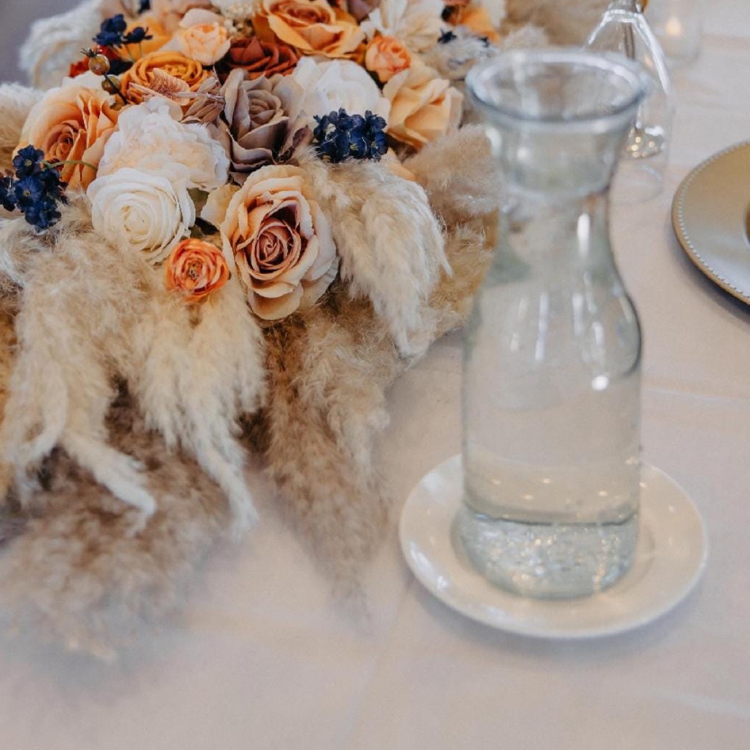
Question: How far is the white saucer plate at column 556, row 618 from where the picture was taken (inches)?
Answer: 45.9

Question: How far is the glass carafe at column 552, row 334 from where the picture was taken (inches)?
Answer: 44.3

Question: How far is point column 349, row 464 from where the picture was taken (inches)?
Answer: 49.6

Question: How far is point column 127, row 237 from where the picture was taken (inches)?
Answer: 52.3

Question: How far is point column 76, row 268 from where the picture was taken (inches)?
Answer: 51.2

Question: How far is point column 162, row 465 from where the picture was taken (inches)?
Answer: 49.0

